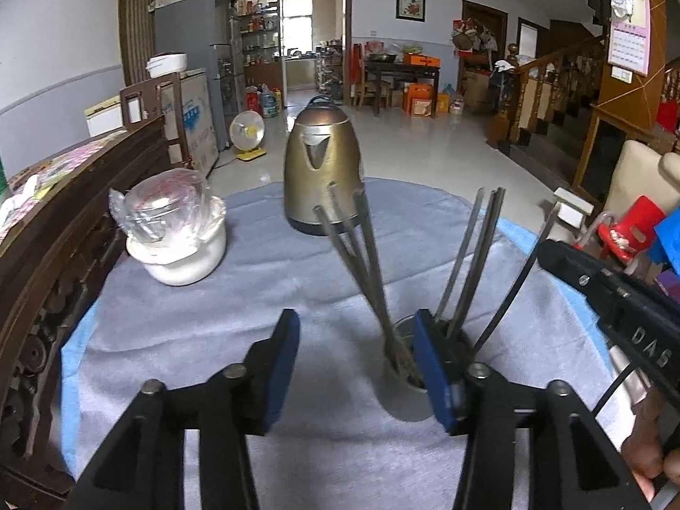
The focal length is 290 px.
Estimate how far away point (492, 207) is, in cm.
22.1
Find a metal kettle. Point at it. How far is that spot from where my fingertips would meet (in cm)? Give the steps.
Where the fingertips would meet: at (352, 318), depth ≈ 13.1 cm
Metal kettle: at (321, 156), depth ≈ 43.7 cm
Ahead = object depth - fingertip depth = 43.7 - 13.1 = 30.6 cm
Right of the fingertips ≈ -4.9 cm
Down from the fingertips ≈ -17.0 cm
Straight-line distance = √(ahead² + right² + down²) = √(30.6² + (-4.9)² + (-17.0)²) = 35.3 cm
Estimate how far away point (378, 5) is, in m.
3.19
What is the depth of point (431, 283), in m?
0.43
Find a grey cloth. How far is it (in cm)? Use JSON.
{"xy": [337, 463], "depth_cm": 22.5}
